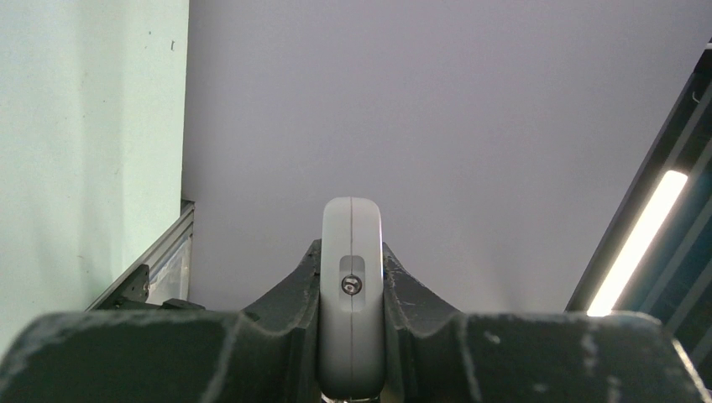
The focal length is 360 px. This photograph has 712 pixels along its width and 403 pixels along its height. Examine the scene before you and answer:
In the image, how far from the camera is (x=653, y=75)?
69.4 centimetres

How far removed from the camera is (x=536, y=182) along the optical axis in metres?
0.771

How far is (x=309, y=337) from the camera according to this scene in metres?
0.079

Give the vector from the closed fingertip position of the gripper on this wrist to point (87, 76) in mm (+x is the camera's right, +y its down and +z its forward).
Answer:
(-278, -148, 219)

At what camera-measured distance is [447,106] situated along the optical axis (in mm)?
706

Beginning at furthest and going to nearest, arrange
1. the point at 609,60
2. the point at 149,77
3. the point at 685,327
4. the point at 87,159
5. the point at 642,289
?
the point at 642,289
the point at 685,327
the point at 609,60
the point at 149,77
the point at 87,159

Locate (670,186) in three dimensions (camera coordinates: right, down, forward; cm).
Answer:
(160.7, -7.9, 184.2)

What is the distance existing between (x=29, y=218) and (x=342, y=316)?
1.260ft

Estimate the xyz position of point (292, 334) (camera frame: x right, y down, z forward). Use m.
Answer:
(-0.012, 0.023, 0.064)

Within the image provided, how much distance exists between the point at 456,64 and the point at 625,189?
0.475 meters

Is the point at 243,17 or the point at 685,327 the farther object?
the point at 685,327

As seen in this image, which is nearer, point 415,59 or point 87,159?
point 87,159

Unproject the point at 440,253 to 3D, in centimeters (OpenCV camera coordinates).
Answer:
(18.8, 11.7, 83.1)

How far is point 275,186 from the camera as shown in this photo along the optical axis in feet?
2.494

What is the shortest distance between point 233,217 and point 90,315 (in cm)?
78.8

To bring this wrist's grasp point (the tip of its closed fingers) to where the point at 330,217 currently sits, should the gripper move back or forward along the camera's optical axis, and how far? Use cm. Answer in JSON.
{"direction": "back", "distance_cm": 4.7}

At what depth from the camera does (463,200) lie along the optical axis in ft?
2.566

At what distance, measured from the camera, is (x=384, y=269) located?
10.6 cm

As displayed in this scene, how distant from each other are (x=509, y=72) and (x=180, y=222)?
697mm

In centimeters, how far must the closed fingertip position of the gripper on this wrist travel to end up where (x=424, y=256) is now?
70.9

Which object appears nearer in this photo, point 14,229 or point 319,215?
point 14,229

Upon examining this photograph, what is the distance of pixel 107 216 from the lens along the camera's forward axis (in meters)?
0.455

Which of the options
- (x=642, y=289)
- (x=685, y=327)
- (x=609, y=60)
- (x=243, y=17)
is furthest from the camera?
(x=642, y=289)

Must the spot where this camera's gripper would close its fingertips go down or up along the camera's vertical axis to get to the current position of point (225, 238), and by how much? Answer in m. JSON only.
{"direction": "down", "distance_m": 0.061}

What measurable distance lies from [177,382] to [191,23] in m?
0.742

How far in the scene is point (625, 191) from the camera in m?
0.786

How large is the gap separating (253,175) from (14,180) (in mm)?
452
